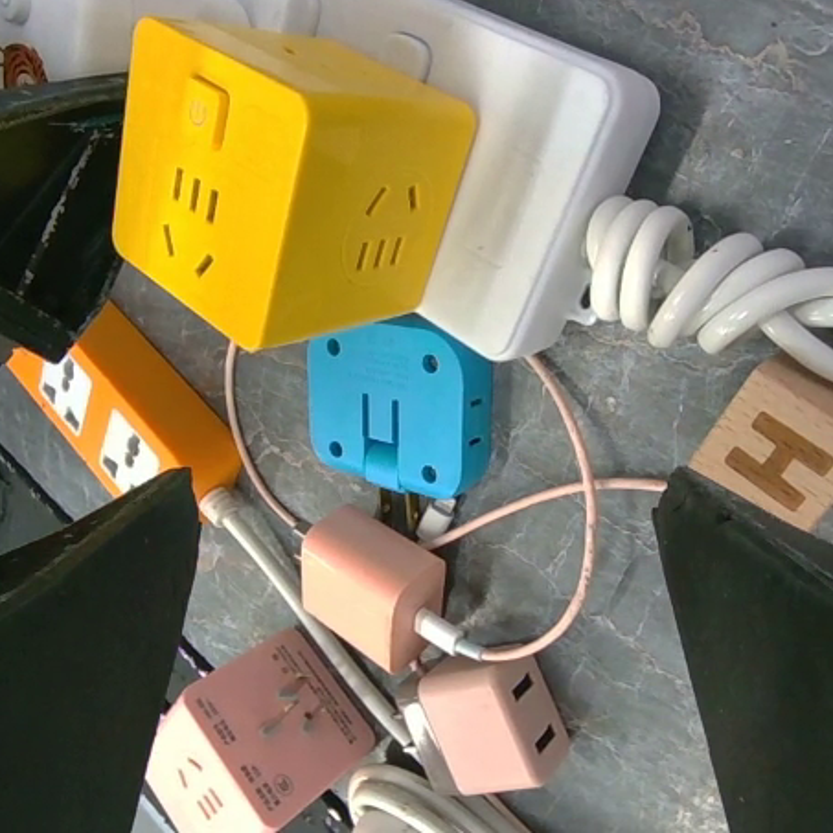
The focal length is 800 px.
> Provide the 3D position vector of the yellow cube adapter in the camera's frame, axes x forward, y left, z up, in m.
(0.158, 0.028, 0.049)
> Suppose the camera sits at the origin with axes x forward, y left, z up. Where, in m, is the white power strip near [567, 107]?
(0.185, -0.031, 0.067)
